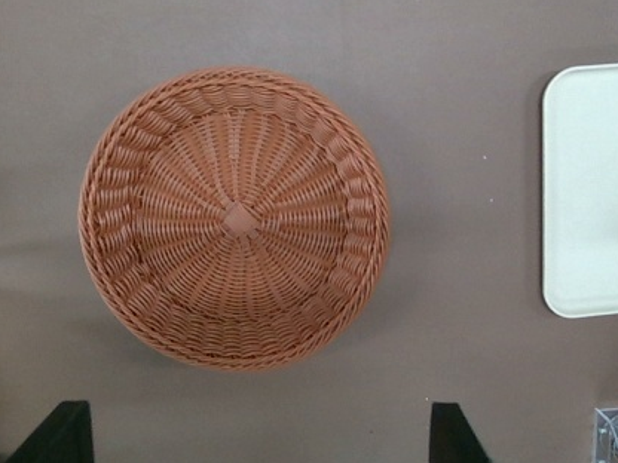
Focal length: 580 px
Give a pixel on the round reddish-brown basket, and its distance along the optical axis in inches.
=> (233, 217), 23.1 inches
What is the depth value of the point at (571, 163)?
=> About 23.5 inches
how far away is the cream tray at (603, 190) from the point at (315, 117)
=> About 12.5 inches
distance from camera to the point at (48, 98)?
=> About 22.4 inches
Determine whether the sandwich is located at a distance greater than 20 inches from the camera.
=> No sandwich in view, so I can't say.
